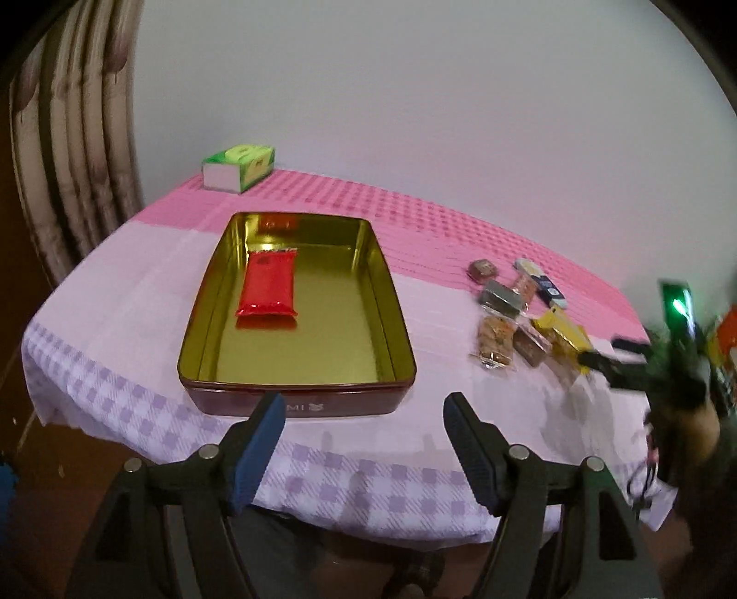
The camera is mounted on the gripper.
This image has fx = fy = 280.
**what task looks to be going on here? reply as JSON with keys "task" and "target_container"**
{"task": "putting packaged items into a container", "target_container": "rectangular tin with a gold interior"}

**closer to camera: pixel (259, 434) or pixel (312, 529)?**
pixel (259, 434)

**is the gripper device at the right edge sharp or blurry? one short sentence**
It's blurry, while the table is clearer.

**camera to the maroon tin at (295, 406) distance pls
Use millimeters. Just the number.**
190

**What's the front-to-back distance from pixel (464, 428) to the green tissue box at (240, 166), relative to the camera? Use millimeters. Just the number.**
323

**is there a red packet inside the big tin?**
yes, there is

